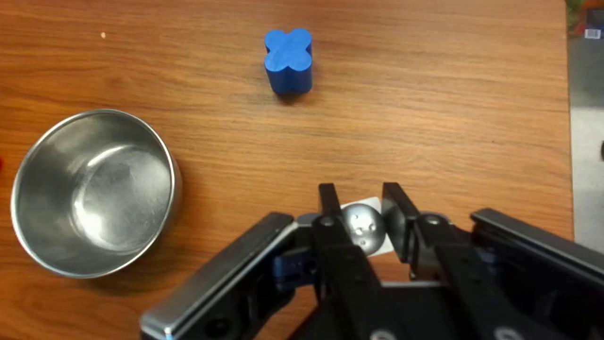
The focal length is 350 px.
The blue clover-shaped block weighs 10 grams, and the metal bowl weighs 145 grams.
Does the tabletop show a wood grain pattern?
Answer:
Yes, it does.
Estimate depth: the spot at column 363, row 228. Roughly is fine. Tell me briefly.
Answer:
Maybe 6 inches.
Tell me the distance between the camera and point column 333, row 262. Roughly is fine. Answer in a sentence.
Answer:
Its depth is about 4 inches.
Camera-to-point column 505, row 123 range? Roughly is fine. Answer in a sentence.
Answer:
It's 11 inches away.
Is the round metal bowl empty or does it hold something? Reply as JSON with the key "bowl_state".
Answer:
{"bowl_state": "empty"}
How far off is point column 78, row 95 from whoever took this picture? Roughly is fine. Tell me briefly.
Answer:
13 inches or so.
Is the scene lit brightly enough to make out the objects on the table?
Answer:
Yes, the scene is well lit and the objects on the table are easy to make out.
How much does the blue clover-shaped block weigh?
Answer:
The blue clover-shaped block weighs 10 grams.
